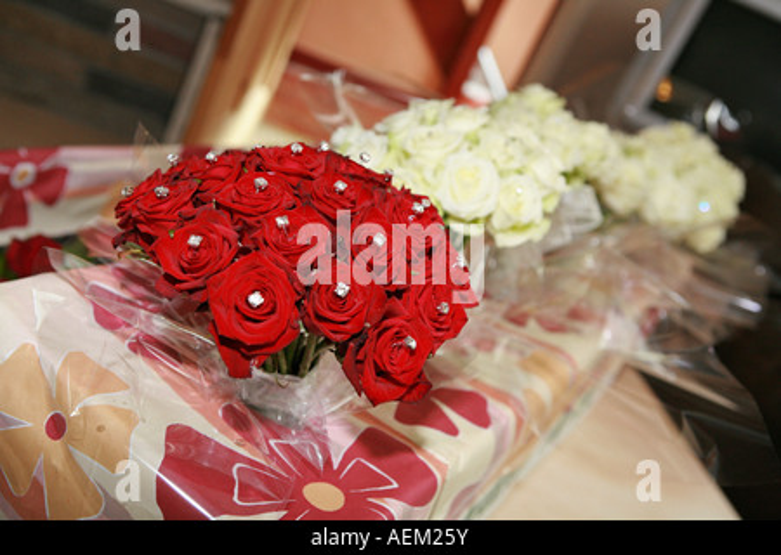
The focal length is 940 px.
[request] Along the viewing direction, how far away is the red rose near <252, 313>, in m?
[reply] 0.531 m
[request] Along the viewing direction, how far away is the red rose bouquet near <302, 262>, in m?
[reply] 0.559 m
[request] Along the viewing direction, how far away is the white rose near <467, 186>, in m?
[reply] 0.736 m
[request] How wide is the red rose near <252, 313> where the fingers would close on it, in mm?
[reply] 52 mm
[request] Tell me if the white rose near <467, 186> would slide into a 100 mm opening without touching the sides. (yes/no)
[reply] Yes
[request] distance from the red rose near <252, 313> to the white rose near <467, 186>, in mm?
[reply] 264 mm
